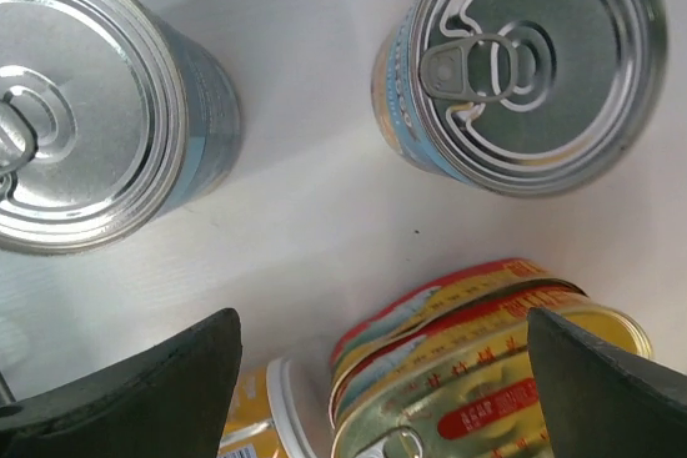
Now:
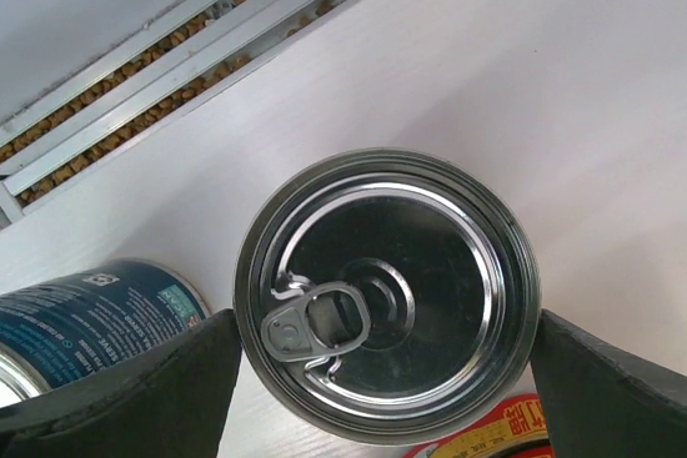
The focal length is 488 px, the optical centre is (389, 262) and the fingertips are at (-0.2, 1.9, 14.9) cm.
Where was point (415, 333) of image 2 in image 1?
[549, 101]
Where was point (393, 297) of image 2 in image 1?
[540, 64]
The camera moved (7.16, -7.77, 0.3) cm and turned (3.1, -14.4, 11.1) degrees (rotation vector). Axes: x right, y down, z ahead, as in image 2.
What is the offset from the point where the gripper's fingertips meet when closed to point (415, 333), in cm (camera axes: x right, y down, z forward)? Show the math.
In image 1: (549, 101)
Lens distortion: small
With the camera's turn undone = (549, 101) rotated by (-3.1, 14.4, -11.1) degrees = (658, 70)
Shift in y = 70 − 333 = -263 px
Pixels from centre = 70 − 262 = -192 px
Depth = (focal length × move down − pixels from centre × move ahead) / shift = (488 × (-7.77) − (-192) × 0.3) / (-263) = (-3791.76 − (-57.6)) / (-263) = -3734.16 / (-263) = 14.2 cm
Right of the camera = (x − centre x) × depth / focal length = (415 − 389) × 14.2 / 488 = 0.8 cm
Down from the camera = (y − centre y) × depth / focal length = (333 − 262) × 14.2 / 488 = 2.1 cm
Offset = (right, down, depth) − fingertips = (0.8, 2.1, 14.2) − (-0.2, 1.9, 14.9) = (1.0, 0.2, -0.7) cm
Would closing now pinch that exact spot? yes
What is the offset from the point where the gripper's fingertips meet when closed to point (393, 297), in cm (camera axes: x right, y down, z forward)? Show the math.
In image 1: (540, 64)
Lens distortion: small
With the camera's turn undone = (540, 64) rotated by (-3.1, 14.4, -11.1) degrees = (638, 35)
Shift in y = 35 − 297 = -262 px
Pixels from centre = 35 − 262 = -227 px
Depth = (focal length × move down − pixels from centre × move ahead) / shift = (488 × (-7.77) − (-227) × 0.3) / (-262) = (-3791.76 − (-68.1)) / (-262) = -3723.66 / (-262) = 14.2 cm
Right of the camera = (x − centre x) × depth / focal length = (393 − 389) × 14.2 / 488 = 0.1 cm
Down from the camera = (y − centre y) × depth / focal length = (297 − 262) × 14.2 / 488 = 1.0 cm
Offset = (right, down, depth) − fingertips = (0.1, 1.0, 14.2) − (-0.2, 1.9, 14.9) = (0.3, -0.9, -0.7) cm
Would closing now pinch that exact spot? maybe
